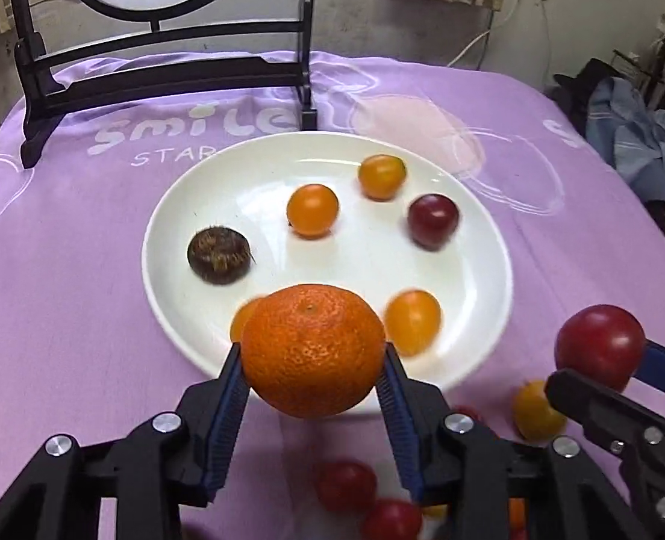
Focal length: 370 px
depth reading for point column 32, row 160	318 mm.
point column 65, row 386-to-point column 373, row 141 depth gap	146 mm.
point column 65, row 386–point column 373, row 141 distance	320 mm.
point column 268, row 204 ↔ point column 32, row 160 distance	312 mm.
deeper of point column 512, row 100 and point column 11, row 391	Point column 512, row 100.
point column 512, row 100 → point column 500, row 220 length	305 mm.
range to point column 500, row 220	321 mm.
